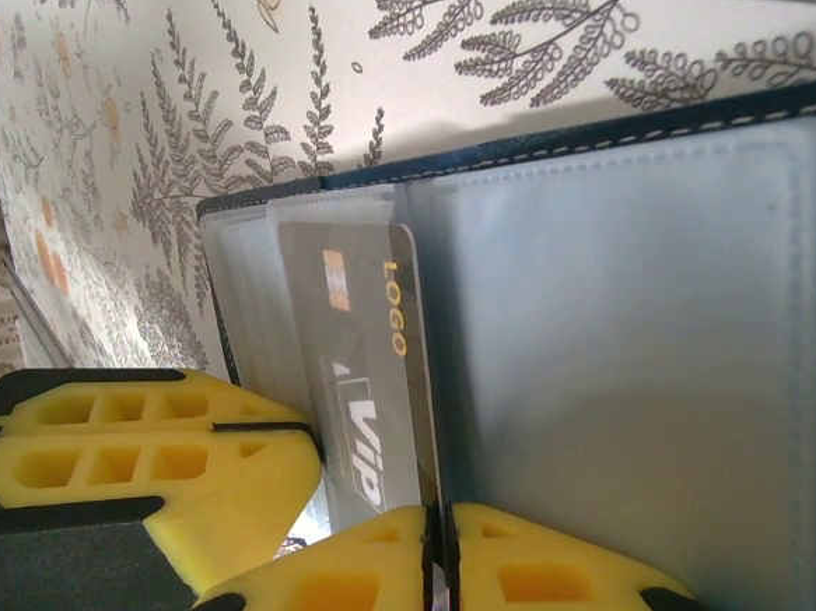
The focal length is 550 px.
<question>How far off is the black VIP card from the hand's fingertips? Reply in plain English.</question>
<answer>Straight-line range from the fingertips to the black VIP card: 1.9in.</answer>
